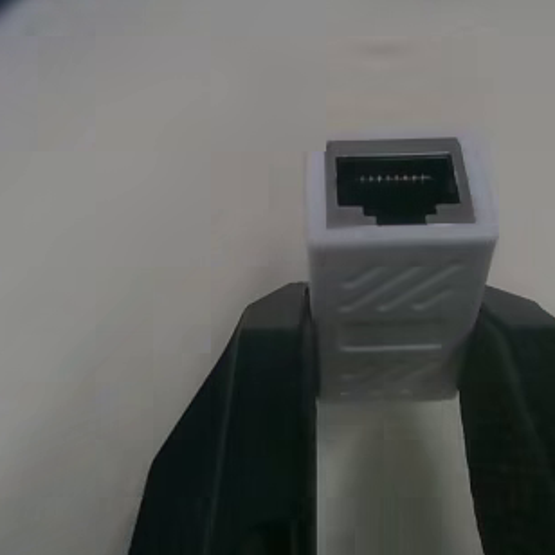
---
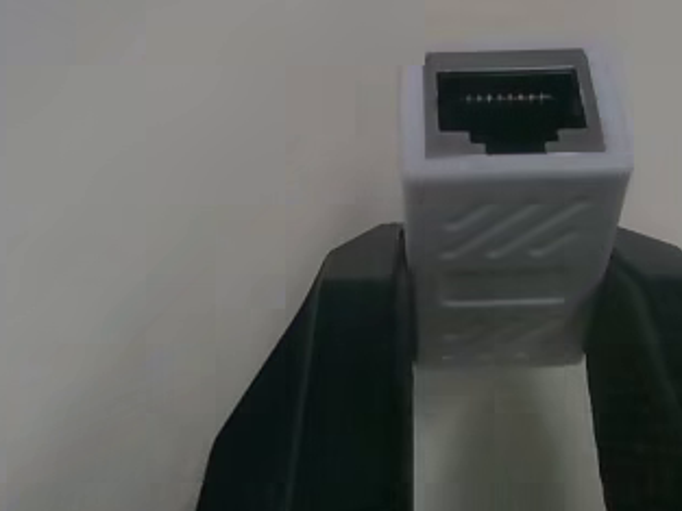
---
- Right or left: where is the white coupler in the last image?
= right
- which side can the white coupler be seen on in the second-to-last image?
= right
